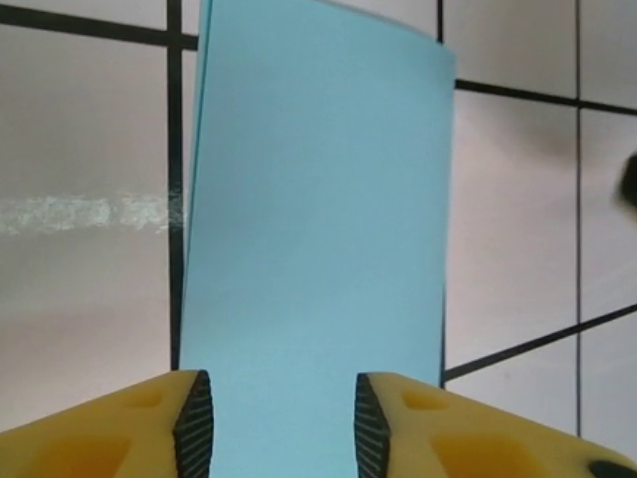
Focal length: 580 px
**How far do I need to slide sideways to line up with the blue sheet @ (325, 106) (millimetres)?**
Right by 12 millimetres

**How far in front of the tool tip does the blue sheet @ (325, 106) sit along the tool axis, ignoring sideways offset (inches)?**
Roughly 3.5 inches

